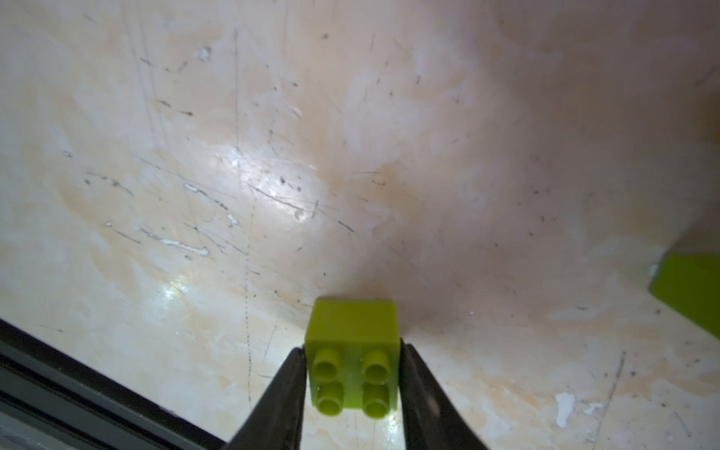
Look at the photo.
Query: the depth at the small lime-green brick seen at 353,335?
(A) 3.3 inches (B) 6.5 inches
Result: A
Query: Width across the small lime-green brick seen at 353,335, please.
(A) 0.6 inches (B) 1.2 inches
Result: B
